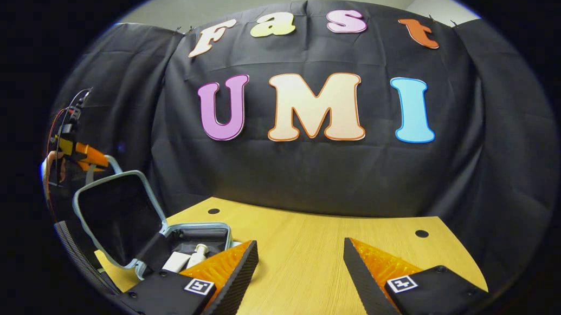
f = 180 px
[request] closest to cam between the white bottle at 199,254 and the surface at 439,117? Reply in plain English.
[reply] Of the two, the white bottle at 199,254 and the surface at 439,117, the one nearest the camera is the white bottle at 199,254.
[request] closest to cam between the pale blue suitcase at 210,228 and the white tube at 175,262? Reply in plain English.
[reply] Of the two, the pale blue suitcase at 210,228 and the white tube at 175,262, the one nearest the camera is the white tube.
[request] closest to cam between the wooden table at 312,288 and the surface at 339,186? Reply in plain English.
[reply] Of the two, the wooden table at 312,288 and the surface at 339,186, the one nearest the camera is the wooden table at 312,288.
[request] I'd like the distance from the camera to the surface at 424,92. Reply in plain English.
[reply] From where the picture was taken, the surface at 424,92 is about 18.3 in away.
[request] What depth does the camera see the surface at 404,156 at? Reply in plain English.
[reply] The camera is separated from the surface at 404,156 by 20.2 in.
